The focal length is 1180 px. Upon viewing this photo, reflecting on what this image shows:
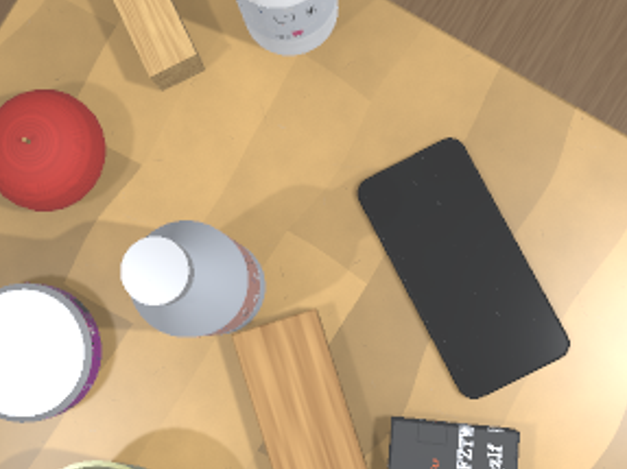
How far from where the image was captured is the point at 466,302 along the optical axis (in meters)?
0.725

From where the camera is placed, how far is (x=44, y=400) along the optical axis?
2.306 feet

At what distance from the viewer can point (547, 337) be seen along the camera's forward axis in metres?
0.721

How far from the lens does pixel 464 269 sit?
2.382 feet

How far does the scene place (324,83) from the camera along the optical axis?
746mm

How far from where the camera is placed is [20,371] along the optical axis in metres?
0.705

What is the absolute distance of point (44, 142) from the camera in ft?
2.232
